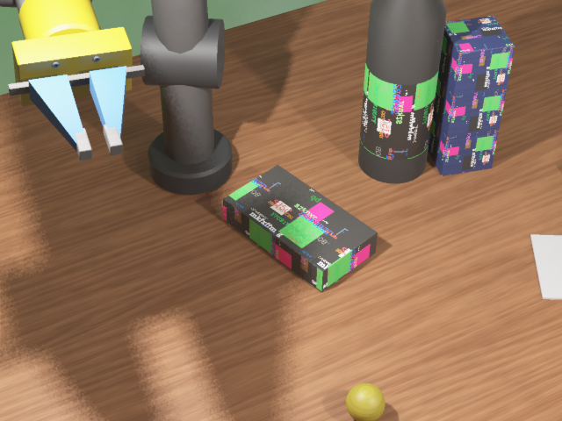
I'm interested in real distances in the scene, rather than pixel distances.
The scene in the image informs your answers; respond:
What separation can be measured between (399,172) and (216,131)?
0.240 metres

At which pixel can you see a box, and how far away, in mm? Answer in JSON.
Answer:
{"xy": [470, 95], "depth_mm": 1289}

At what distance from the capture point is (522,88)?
4.960ft

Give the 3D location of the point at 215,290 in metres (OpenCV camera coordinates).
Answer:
(-0.075, 0.092, 1.223)

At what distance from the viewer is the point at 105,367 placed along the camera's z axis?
1141 mm

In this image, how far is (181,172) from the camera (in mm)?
1319

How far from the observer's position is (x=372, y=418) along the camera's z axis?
107.3 cm

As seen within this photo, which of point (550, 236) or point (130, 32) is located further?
point (130, 32)

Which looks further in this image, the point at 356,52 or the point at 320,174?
the point at 356,52

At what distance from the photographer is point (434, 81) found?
4.181ft

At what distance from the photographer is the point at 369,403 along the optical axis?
1.067m

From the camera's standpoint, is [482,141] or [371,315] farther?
[482,141]

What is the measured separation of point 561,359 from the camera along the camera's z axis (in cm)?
115.6

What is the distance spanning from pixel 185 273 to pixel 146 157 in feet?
0.711

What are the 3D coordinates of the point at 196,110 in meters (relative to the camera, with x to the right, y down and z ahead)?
(-0.101, -0.120, 1.276)

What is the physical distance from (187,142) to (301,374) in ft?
1.108

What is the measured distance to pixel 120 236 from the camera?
128.6 centimetres

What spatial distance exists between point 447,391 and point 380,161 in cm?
33.7
